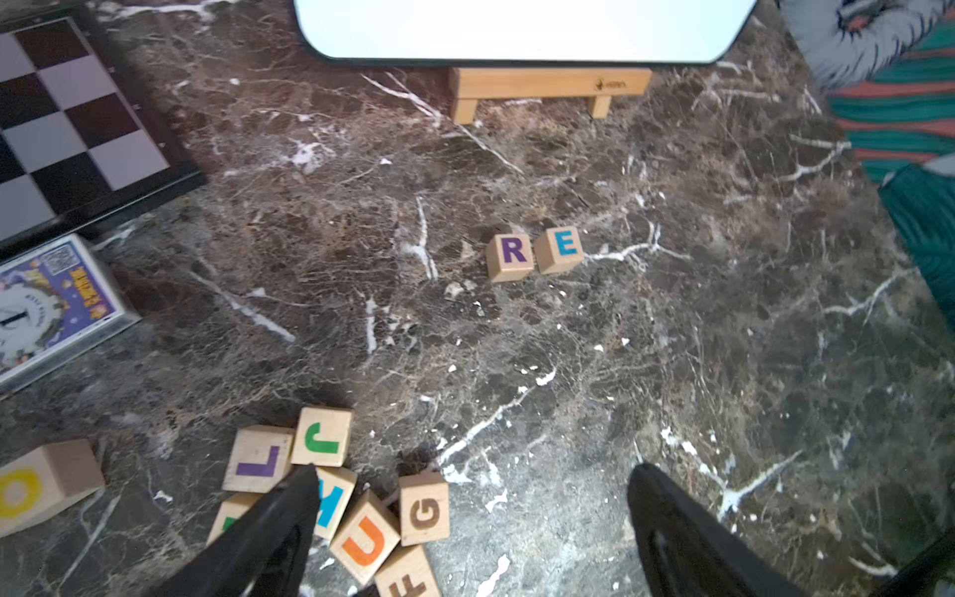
Q1. which closer to fingertip, the letter block at (423,490) or the wooden easel
A. the letter block
B. the wooden easel
A1. A

